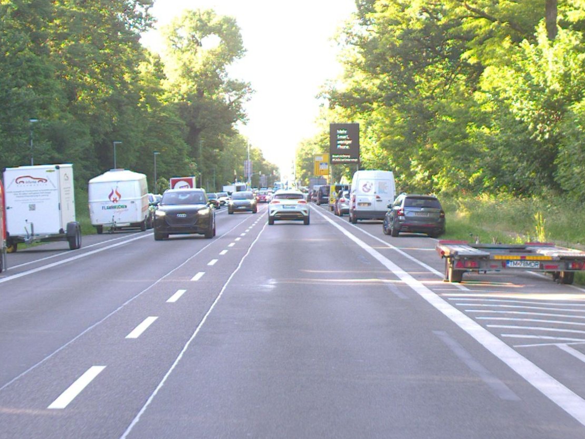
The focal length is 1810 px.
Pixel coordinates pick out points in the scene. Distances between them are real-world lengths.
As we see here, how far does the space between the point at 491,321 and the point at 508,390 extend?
7.26 metres

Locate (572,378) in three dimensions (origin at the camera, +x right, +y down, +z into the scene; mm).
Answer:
(2356, 1326, 15179)

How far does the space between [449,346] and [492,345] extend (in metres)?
0.55

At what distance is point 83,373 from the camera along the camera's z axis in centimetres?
1510

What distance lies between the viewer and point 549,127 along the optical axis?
6569 centimetres

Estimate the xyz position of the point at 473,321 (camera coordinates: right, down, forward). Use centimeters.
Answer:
(215, 119, 2142)

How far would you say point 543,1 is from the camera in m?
74.0

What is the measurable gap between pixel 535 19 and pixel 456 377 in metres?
59.7

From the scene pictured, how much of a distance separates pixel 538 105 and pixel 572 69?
6.03 feet

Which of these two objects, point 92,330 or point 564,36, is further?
point 564,36

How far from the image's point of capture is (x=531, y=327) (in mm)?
20357

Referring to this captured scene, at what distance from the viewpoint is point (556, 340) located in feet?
61.6

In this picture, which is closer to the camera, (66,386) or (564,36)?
(66,386)

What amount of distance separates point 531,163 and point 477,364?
64423 millimetres

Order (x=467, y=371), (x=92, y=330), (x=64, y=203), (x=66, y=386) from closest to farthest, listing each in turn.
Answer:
1. (x=66, y=386)
2. (x=467, y=371)
3. (x=92, y=330)
4. (x=64, y=203)

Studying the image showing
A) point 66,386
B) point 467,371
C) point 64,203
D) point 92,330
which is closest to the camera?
point 66,386

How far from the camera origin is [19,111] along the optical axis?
2945 inches

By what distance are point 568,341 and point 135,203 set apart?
2140 inches

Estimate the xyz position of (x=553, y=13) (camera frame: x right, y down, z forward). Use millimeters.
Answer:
(10807, -8485, 74819)

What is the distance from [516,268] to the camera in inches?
1107

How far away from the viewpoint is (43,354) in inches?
667

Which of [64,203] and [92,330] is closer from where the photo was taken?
[92,330]

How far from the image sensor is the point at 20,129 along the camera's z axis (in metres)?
73.5
